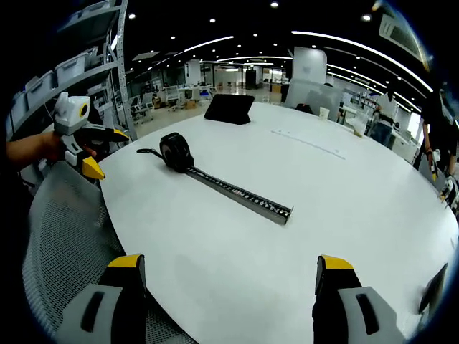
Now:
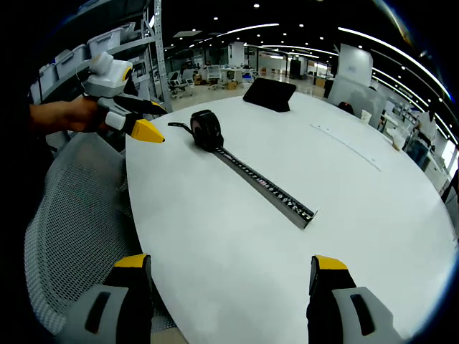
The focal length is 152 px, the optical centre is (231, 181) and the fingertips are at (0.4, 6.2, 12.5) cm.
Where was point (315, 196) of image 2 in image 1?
[288, 195]
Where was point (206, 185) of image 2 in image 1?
[185, 204]
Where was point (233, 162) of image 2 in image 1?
[206, 178]
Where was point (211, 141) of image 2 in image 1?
[182, 162]
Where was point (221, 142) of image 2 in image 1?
[191, 162]
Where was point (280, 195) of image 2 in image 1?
[256, 200]
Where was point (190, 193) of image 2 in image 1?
[171, 214]
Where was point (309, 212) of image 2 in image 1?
[286, 209]
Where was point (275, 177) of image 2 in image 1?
[248, 185]
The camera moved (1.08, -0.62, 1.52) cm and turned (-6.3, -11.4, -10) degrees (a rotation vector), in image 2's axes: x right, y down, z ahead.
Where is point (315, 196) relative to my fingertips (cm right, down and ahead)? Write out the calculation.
In image 1: (288, 195)
Lens distortion: too large to triangulate
Depth by eye ≈ 24.6 cm
Right of the camera ≈ 15.1 cm
Down from the camera ≈ 2.7 cm
From the fingertips = (right, down, depth) − fingertips = (15.1, 2.7, 24.6) − (0.4, 6.2, 12.5) = (14.7, -3.5, 12.1) cm
If I closed now, would that point be between the fingertips? no
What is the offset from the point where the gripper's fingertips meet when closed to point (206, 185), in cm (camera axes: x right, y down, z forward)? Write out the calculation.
In image 1: (185, 204)
Lens distortion: small
With the camera's turn undone = (185, 204) rotated by (6.3, 11.4, 10) degrees = (215, 181)
Parallax in x = 215 − 206 = 9 px, too small to triangulate
Depth by eye ≈ 26.7 cm
Right of the camera = (x − centre x) × depth ÷ focal length = (206 − 231) × 26.7 ÷ 152 = -4.4 cm
Down from the camera = (y − centre y) × depth ÷ focal length = (185 − 181) × 26.7 ÷ 152 = 0.7 cm
From the fingertips = (right, down, depth) − fingertips = (-4.4, 0.7, 26.7) − (0.4, 6.2, 12.5) = (-4.8, -5.5, 14.2) cm
If I closed now, would that point be between the fingertips? no
